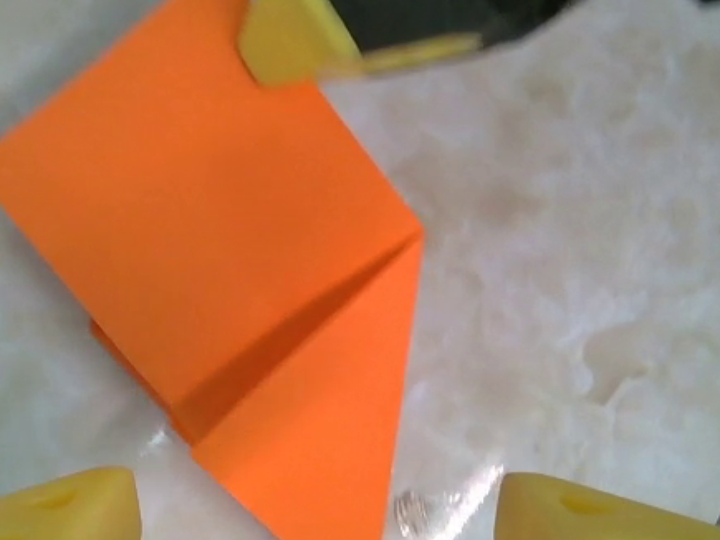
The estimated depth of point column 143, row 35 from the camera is 18 centimetres.
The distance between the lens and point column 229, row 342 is 19 centimetres.
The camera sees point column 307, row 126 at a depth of 19 centimetres.
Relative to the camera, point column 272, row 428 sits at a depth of 18 centimetres.
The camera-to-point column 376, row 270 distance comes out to 19 centimetres.
